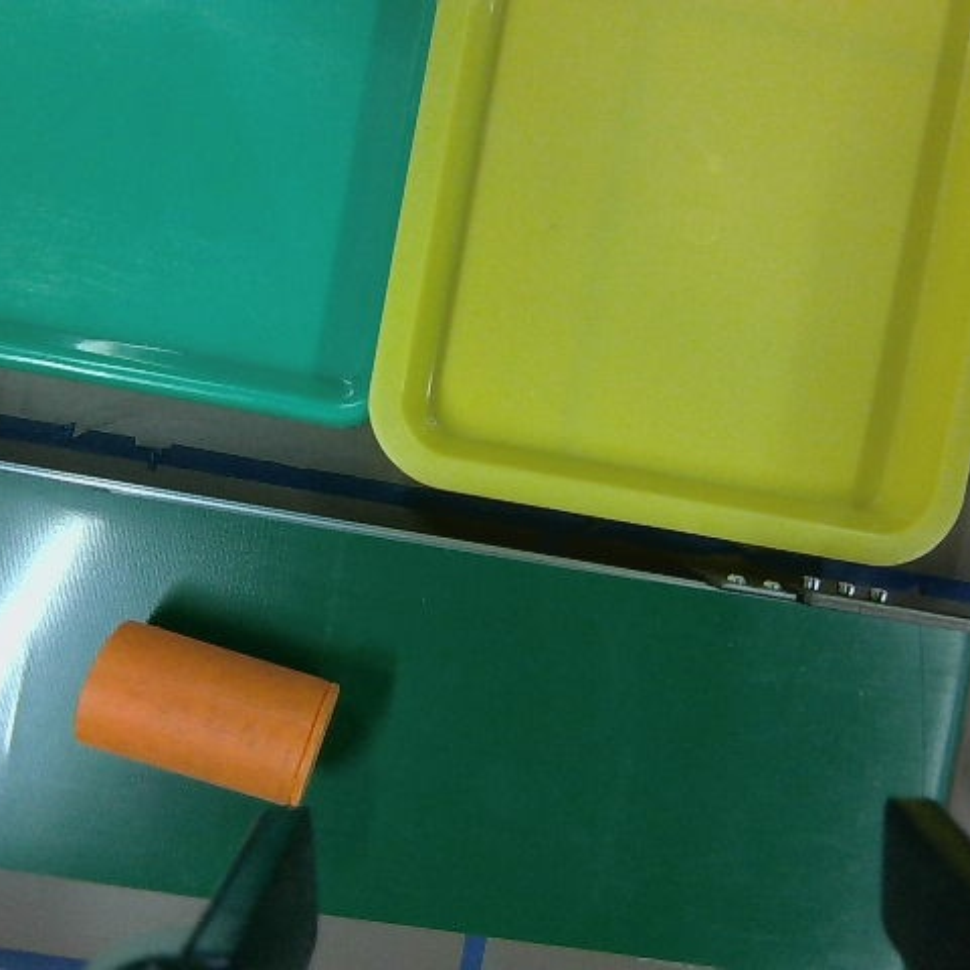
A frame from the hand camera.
Input: How far should the hand move laterally to line up with the plain orange cylinder near column 174, row 702 in inches?
Output: Best guess: 5.3 in to the left.
Input: Would moving the gripper 3 in in its pointing direction leave it still before the plain orange cylinder near column 174, row 702? Reply YES or NO.
Output: YES
